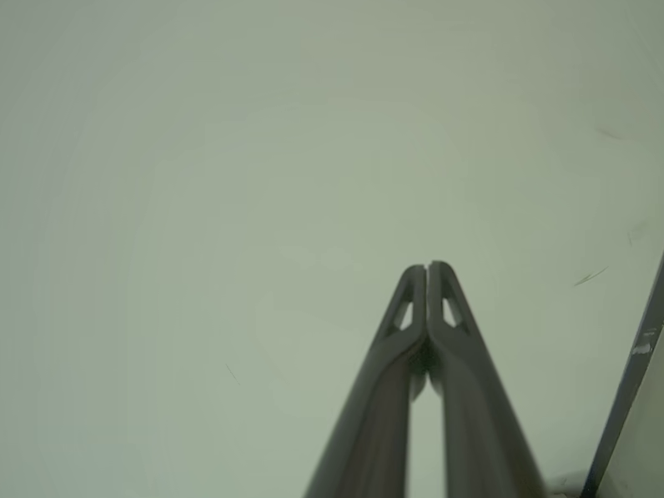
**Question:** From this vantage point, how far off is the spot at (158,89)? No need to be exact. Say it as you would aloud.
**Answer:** Eighteen inches

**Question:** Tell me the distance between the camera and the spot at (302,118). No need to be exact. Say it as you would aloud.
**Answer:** Nineteen inches

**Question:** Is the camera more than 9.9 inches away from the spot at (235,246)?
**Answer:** Yes

